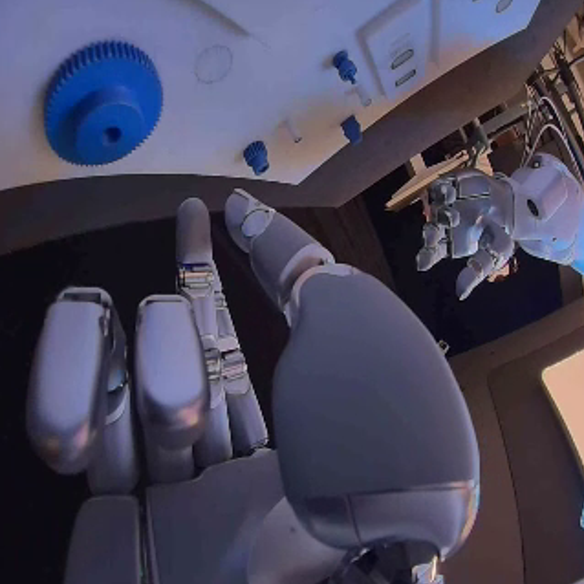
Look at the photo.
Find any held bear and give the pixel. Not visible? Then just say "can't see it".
can't see it
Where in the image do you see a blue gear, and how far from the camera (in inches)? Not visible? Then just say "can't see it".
(103, 99), 3.0 inches
